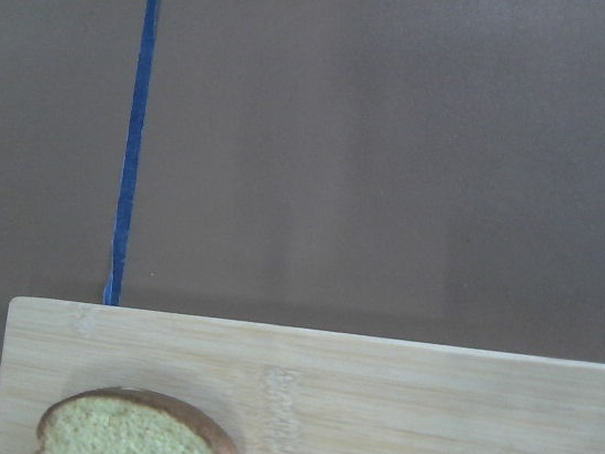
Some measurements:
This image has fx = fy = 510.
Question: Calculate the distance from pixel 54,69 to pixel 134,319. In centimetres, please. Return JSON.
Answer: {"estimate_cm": 16.9}

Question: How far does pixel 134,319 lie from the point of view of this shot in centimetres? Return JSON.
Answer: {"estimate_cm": 26.3}

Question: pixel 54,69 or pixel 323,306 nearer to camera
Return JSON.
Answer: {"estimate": "pixel 323,306"}

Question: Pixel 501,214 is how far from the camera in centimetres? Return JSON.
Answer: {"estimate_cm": 23.5}

